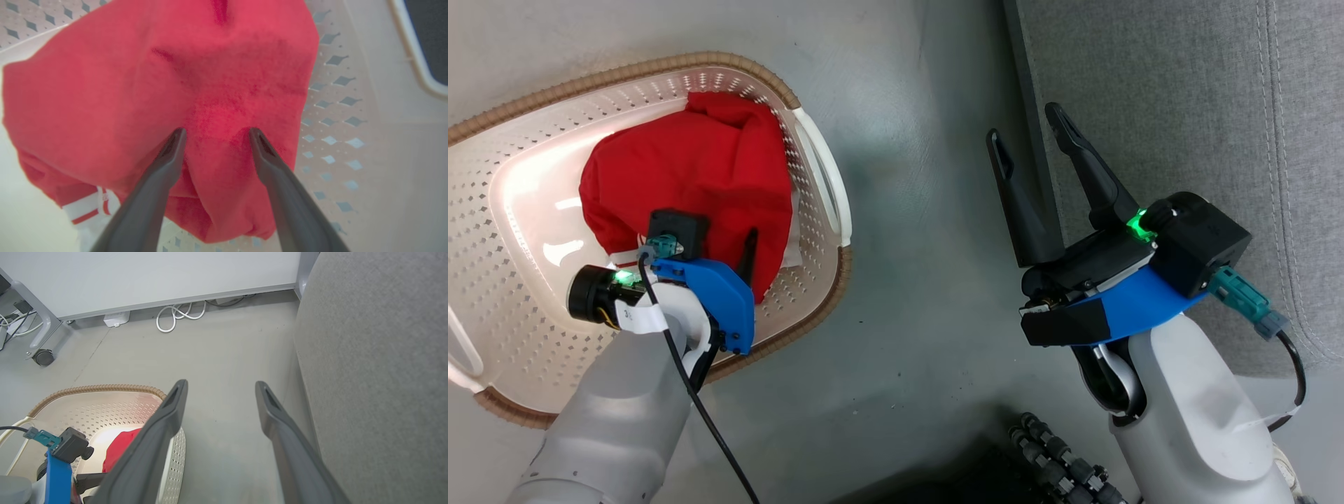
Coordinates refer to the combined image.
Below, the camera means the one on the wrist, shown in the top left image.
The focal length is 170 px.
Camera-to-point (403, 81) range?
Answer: 73 mm, roughly.
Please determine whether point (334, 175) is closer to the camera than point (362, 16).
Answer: no
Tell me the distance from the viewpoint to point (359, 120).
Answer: I'd say 95 mm.
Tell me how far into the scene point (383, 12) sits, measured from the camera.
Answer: I'd say 67 mm.
